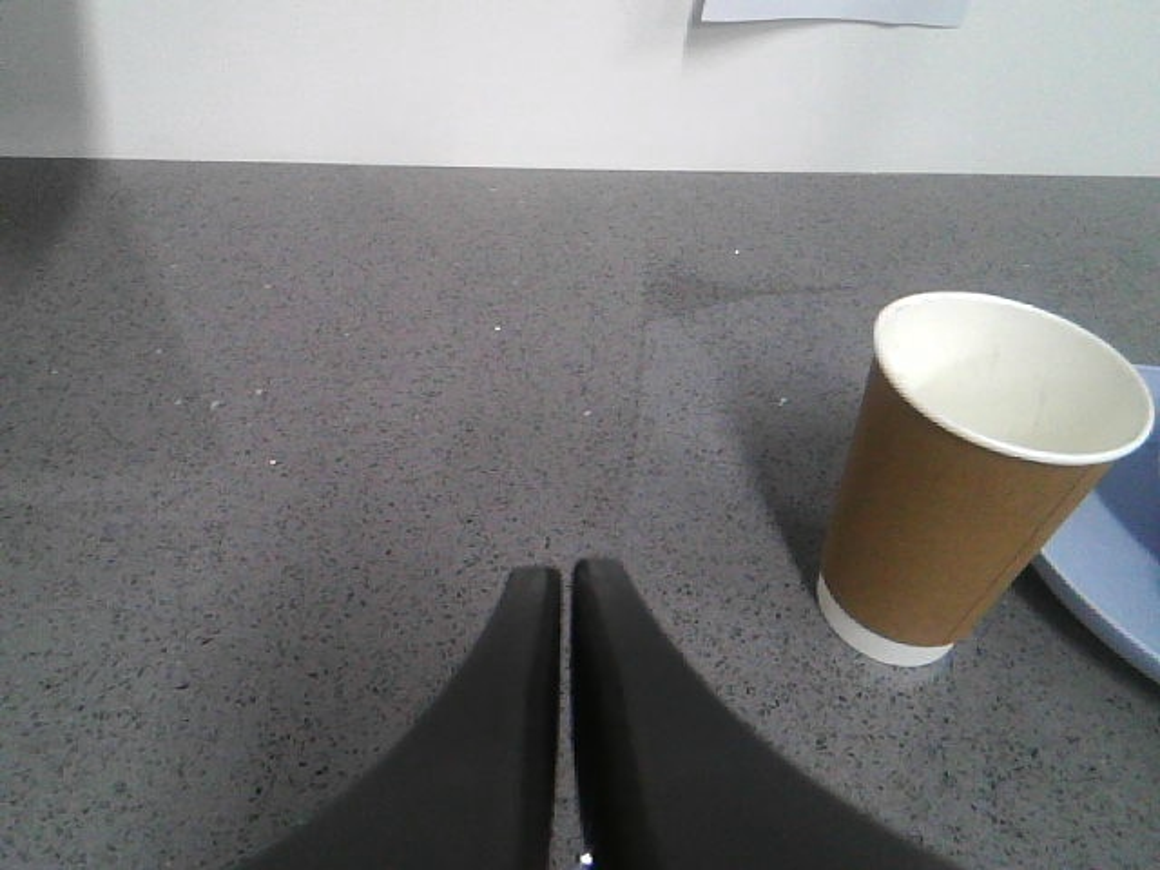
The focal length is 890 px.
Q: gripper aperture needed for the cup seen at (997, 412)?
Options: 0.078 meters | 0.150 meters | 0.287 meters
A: 0.078 meters
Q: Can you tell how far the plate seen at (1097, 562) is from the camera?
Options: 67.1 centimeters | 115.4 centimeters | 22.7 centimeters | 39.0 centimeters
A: 39.0 centimeters
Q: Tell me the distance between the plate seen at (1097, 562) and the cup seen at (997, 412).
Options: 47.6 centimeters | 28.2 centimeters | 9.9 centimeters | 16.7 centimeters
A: 9.9 centimeters
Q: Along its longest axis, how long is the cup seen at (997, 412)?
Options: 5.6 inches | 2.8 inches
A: 5.6 inches
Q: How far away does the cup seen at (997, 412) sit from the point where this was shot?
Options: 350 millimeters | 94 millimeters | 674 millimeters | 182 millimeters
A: 350 millimeters
